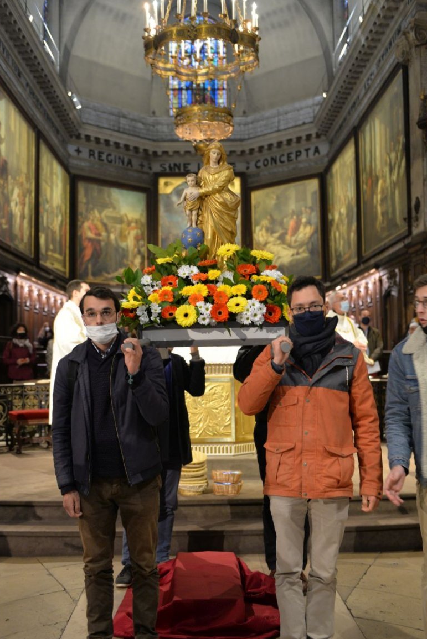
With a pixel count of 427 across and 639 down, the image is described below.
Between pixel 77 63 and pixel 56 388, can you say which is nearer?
pixel 56 388

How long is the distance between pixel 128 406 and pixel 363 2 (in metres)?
21.7

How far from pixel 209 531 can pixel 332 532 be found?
8.05ft

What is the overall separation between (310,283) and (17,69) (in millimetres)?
19032

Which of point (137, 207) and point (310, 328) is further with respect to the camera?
point (137, 207)

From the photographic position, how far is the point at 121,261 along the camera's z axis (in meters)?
27.5

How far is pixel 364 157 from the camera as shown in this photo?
69.8ft

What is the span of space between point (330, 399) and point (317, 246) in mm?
24060

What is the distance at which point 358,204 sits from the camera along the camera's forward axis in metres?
22.1

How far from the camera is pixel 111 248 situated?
27266 millimetres

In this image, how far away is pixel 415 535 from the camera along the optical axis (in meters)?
5.63

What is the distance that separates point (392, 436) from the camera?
10.4 ft

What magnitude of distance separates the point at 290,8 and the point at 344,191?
8896 millimetres

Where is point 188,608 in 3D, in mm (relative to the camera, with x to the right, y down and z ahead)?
(-142, 1644, 3868)

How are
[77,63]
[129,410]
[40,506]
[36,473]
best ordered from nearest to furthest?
[129,410], [40,506], [36,473], [77,63]

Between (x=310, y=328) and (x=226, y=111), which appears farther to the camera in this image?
(x=226, y=111)

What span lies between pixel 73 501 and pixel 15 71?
18901mm

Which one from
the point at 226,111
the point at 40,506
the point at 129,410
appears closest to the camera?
the point at 129,410

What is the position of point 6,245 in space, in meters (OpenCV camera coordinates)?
(-5.59, -2.01, 18.37)

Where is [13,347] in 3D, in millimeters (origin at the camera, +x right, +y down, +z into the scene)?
(-3560, 507, 12092)

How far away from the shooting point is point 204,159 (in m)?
9.85

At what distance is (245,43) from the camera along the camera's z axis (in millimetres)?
13044

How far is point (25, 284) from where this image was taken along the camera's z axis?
2037 centimetres
